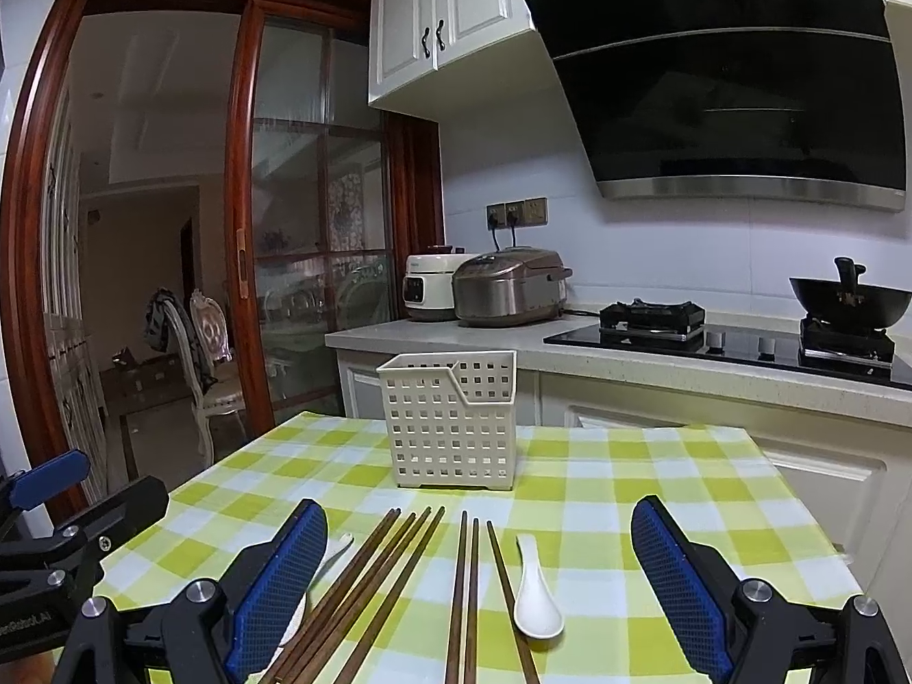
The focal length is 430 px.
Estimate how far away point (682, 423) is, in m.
0.657
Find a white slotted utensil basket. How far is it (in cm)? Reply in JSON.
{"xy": [448, 404], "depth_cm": 45.6}
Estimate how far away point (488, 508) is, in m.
0.447
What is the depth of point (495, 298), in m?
1.103
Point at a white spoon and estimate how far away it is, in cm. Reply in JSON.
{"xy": [539, 617], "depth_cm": 27.0}
